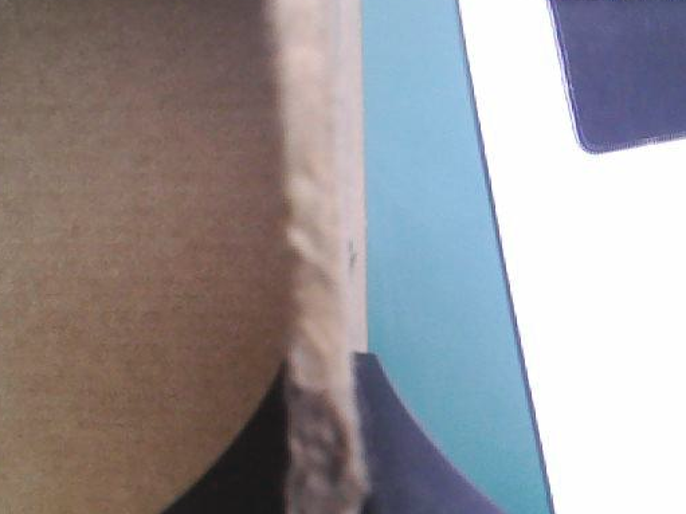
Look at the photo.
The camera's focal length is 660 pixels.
[INFO] the spot at (404,171) distance from viewpoint: 26.0 centimetres
[INFO] the spot at (49,161) vs the spot at (434,2) closest: the spot at (49,161)
[INFO] the spot at (474,345) depth: 26.1 centimetres
[INFO] camera depth of the box at (83,206): 15.4 centimetres
[INFO] dist the spot at (466,442) to the box at (83,206): 17.1 centimetres
[INFO] distance from camera to the spot at (372,94): 25.9 centimetres
[INFO] lens-to-spot at (117,71) distance: 14.9 centimetres
[INFO] estimated 3D distance, the spot at (372,94) to the spot at (434,2): 4.6 centimetres
